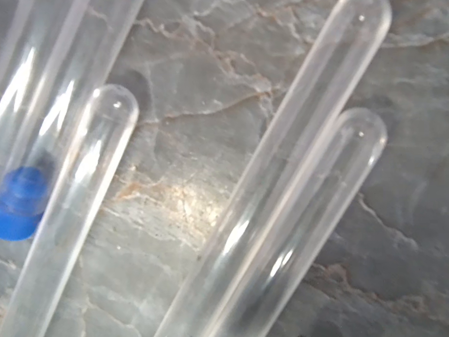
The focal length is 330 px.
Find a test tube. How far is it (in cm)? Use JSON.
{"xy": [110, 112], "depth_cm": 10.1}
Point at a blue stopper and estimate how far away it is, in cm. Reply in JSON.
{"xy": [12, 215], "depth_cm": 10.4}
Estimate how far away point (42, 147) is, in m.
0.11
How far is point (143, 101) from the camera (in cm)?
10.0
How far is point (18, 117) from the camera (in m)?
0.11
